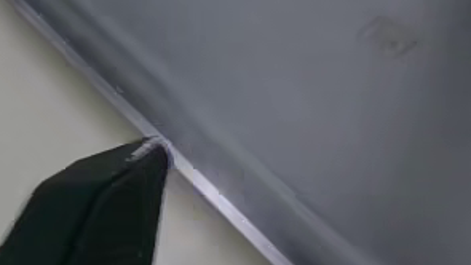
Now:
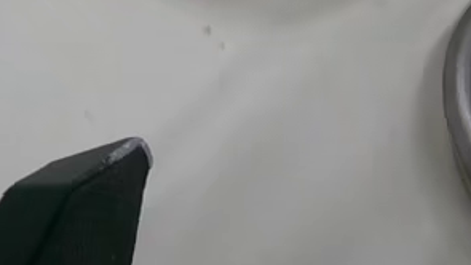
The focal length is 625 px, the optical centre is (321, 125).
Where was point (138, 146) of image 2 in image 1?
on the gripper
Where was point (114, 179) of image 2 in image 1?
on the gripper
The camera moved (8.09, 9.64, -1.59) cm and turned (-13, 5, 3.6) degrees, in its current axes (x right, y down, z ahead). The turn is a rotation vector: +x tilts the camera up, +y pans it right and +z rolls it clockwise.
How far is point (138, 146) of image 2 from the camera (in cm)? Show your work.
In image 1: it moves with the camera, so can't triangulate
Depth by eye ≈ 9.9 cm
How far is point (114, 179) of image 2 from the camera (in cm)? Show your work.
In image 1: it moves with the camera, so can't triangulate
Depth by eye ≈ 8.7 cm
